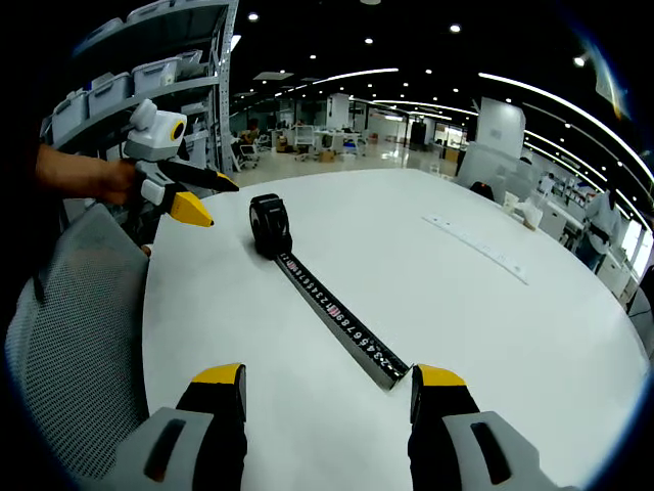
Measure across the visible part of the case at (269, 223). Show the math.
Real size: about 9.2 cm
Edges: (264, 194), (275, 255)
Apparent size = sqrt((275 - 264)^2 + (255 - 194)^2) = 62 px
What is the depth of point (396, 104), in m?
4.533
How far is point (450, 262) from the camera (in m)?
0.338
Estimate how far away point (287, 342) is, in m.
0.208
